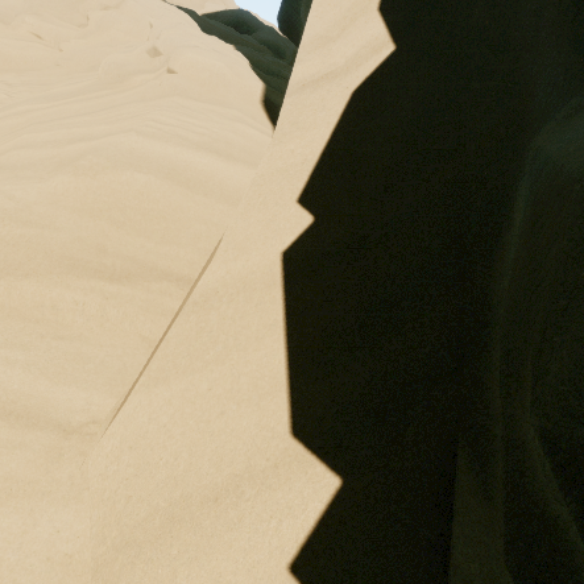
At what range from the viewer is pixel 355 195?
322cm

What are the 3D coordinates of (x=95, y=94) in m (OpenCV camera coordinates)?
(-3.87, -3.95, 8.37)

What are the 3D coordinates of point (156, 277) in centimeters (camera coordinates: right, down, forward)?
(-153, -19, 496)

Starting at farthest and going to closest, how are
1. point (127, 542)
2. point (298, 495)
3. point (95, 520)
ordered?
point (95, 520), point (127, 542), point (298, 495)

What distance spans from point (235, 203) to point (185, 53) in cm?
415

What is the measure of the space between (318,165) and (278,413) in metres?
2.00

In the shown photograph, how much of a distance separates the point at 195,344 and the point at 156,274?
2197 mm

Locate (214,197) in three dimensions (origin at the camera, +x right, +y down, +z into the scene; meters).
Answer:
(-1.06, -1.35, 5.88)

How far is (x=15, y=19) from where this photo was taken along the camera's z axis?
11.9m

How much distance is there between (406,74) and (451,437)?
2.98 m

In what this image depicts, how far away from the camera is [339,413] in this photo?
2623 millimetres

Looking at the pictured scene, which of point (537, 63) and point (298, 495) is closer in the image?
point (298, 495)

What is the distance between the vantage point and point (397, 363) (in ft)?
8.59

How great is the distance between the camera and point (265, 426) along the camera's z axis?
269 centimetres

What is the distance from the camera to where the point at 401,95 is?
135 inches

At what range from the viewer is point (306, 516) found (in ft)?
8.08

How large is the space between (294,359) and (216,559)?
1.15 metres

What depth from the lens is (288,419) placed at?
105 inches

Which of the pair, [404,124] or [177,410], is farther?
[404,124]

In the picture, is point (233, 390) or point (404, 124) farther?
point (404, 124)

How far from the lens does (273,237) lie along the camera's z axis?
129 inches

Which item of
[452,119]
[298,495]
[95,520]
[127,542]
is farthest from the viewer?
[452,119]

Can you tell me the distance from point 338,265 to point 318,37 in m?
2.69
